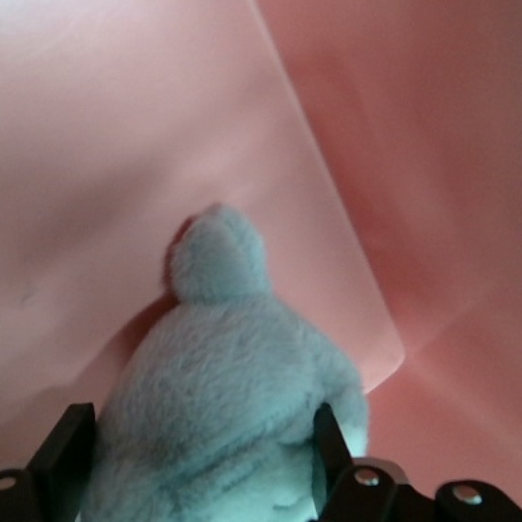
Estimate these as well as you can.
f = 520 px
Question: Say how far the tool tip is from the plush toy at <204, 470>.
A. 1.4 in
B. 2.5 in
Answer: A. 1.4 in

